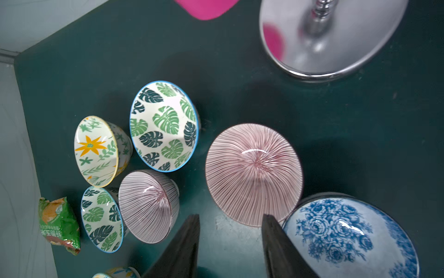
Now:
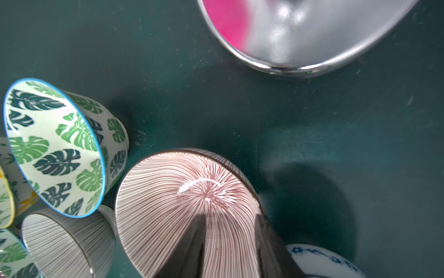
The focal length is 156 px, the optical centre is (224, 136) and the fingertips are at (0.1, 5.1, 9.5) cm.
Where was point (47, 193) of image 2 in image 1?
[146, 157]
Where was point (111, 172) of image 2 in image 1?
[188, 143]
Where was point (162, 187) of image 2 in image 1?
[227, 157]
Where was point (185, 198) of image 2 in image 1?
[241, 167]
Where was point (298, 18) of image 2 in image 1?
[320, 46]
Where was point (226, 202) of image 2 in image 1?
[270, 167]
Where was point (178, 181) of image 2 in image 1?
[236, 153]
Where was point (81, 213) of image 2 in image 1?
[172, 168]
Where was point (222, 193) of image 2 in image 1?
[267, 160]
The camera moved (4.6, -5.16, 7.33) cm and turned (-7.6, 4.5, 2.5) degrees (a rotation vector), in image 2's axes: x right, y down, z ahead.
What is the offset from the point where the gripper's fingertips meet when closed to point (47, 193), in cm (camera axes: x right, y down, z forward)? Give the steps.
In image 1: (146, 157)
Lens distortion: small
Corrected for the turn = (146, 157) rotated by (7.6, -4.5, -2.5) degrees = (132, 140)
Disparity in x = 132 - 47 = 85 px
Pixels from centre = 132 - 224 = -92 px
Depth = (focal length × move right - pixels from centre × move ahead) / disparity = (156 × 4.6 - (-92) × 7.33) / 85 = (717.6 - (-674.36)) / 85 = 1391.96 / 85 = 16.4 cm
Right of the camera ≈ -18.6 cm
Down from the camera ≈ 5.6 cm
From the fingertips = (right, down, depth) - fingertips = (-18.6, 5.6, 16.4) - (0.1, 5.1, 9.5) = (-18.7, 0.5, 6.9) cm
Is that point where the fingertips would close? no
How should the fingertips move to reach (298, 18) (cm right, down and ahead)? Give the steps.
In image 1: (320, 46)
Lens distortion: small
Corrected for the turn = (320, 46) rotated by (7.6, -4.5, -2.5) degrees = (307, 17)
Disparity in x = 307 - 298 = 9 px, too small to triangulate
Depth by eye ≈ 10.1 cm
Right of the camera ≈ 4.8 cm
Down from the camera ≈ -7.1 cm
From the fingertips = (right, down, depth) - fingertips = (4.8, -7.1, 10.1) - (0.1, 5.1, 9.5) = (4.7, -12.2, 0.6) cm
Is that point where the fingertips would close? no
